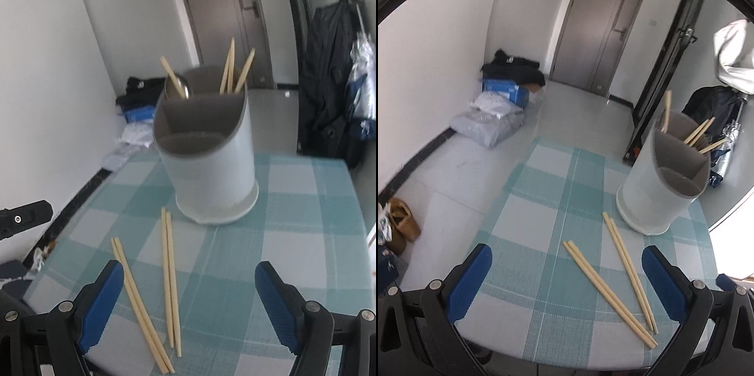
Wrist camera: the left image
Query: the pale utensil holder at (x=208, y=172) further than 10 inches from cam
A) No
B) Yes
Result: A)
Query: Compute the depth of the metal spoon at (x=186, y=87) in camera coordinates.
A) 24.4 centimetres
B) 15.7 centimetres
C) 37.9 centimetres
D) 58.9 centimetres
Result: A)
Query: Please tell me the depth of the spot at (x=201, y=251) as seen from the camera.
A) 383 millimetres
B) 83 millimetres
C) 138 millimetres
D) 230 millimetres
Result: D)
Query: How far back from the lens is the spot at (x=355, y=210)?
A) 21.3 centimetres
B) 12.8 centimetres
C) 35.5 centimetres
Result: A)
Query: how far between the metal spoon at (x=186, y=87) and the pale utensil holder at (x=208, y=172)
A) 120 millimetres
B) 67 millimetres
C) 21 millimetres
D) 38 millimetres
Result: A)
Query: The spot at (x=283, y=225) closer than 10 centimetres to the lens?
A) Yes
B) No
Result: B)
